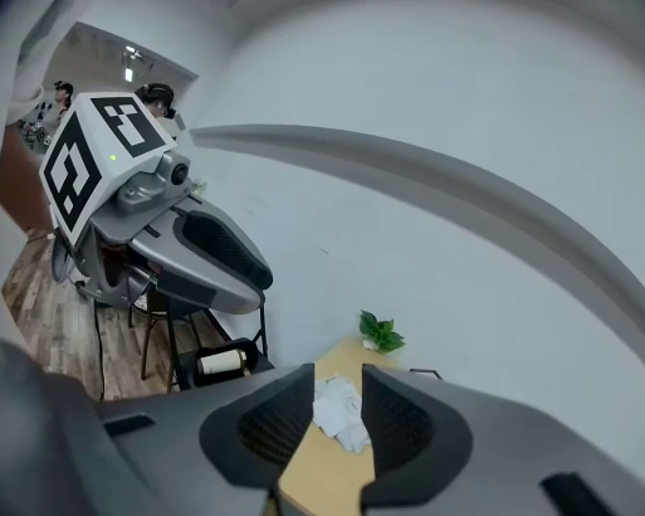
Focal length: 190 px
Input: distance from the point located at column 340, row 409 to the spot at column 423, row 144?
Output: Around 81.8 centimetres
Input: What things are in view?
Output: There are two grippers, a marker cube, a green plant, a crumpled white item, a light wooden surface, a white cylinder, dark furniture and people in the background.
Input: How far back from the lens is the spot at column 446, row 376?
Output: Around 57.6 centimetres
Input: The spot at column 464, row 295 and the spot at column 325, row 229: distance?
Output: Around 66.8 centimetres
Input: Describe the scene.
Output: A gripper with dark jaws is above a light wooden surface with a crumpled white item and a green plant, next to a pale wall. Another grey gripper with a black-and-white marker cube is on the left. People and a wood-look floor are visible in the background.
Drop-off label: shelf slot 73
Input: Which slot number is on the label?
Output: The label gives slot 73.
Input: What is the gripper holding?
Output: Nothing that can be seen.
